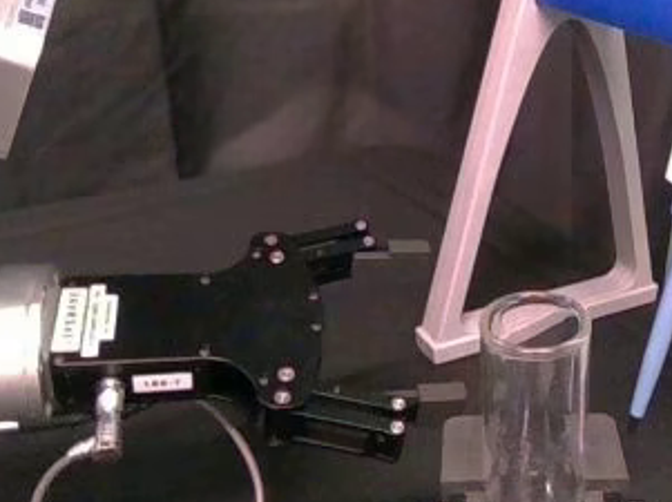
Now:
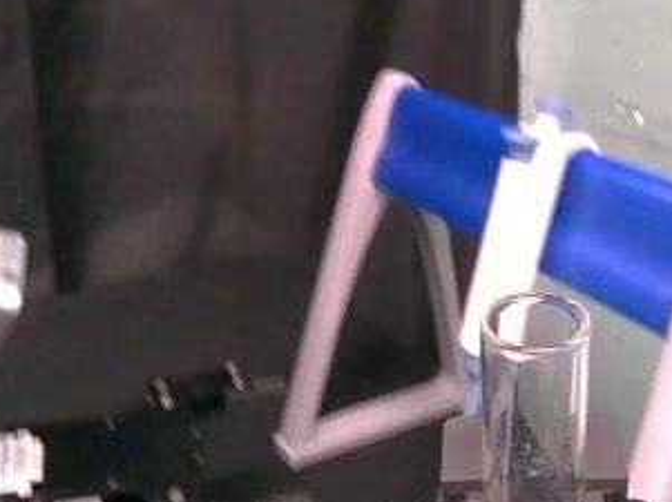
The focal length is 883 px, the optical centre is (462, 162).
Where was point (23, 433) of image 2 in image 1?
[97, 288]
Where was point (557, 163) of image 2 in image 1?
out of view
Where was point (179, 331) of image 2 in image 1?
[309, 218]
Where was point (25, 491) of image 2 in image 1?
[92, 354]
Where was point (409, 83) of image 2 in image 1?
out of view
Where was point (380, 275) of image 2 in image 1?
[533, 172]
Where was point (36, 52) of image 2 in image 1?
out of view
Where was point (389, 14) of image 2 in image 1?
out of view
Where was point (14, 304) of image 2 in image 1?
[33, 59]
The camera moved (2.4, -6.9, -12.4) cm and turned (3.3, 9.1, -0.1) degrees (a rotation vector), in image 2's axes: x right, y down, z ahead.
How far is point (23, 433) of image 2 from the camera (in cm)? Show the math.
Same point in image 1: (97, 288)
Lens distortion: small
Corrected for the turn = (97, 288) rotated by (-3.3, -9.1, 0.1) degrees = (-86, 353)
Disparity in x = -86 − 23 = -109 px
Pixels from centre = -86 − 462 = -548 px
Depth = (focal length × move right − pixels from centre × move ahead) ÷ disparity = (883 × 2.4 − (-548) × (-12.4)) ÷ (-109) = (2119.2 − 6795.2) ÷ (-109) = -4676 ÷ (-109) = 42.9 cm
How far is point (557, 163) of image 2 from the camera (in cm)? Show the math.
Same point in image 1: out of view, so can't triangulate
Depth ≈ 44.4 cm
